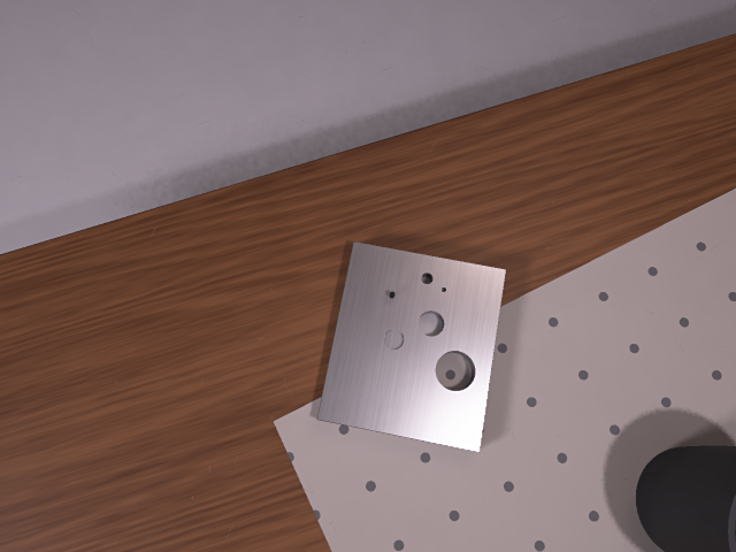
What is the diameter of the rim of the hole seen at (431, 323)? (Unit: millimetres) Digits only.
22
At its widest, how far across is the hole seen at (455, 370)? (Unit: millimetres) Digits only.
34
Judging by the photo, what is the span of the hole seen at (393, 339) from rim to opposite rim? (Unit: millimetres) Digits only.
17
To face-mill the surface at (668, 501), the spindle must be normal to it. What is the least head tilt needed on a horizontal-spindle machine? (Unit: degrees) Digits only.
3
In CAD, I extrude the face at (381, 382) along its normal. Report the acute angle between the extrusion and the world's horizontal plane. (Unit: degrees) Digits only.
90
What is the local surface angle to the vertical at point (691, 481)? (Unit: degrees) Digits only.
2
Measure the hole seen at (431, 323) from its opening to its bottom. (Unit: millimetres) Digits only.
15
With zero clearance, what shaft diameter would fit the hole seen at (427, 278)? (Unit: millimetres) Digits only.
10
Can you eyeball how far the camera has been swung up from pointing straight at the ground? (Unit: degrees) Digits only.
12
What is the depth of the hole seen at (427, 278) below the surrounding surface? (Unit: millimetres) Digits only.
17
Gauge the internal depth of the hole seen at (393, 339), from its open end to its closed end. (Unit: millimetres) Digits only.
4
